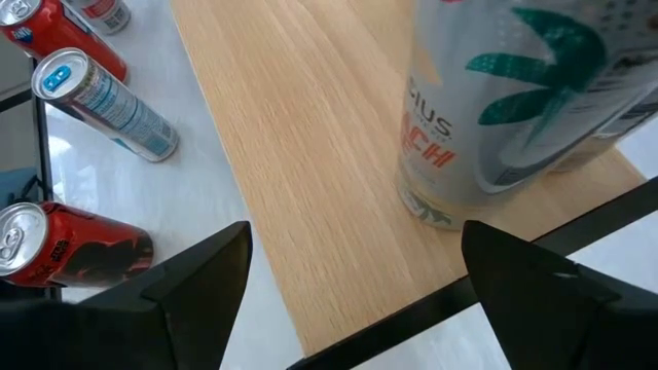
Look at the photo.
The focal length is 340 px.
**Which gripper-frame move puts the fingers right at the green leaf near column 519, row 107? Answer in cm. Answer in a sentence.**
To bring the fingertips to the green leaf near column 519, row 107, the gripper must move 3.4cm to the right, 4.5cm up and 1.8cm back.

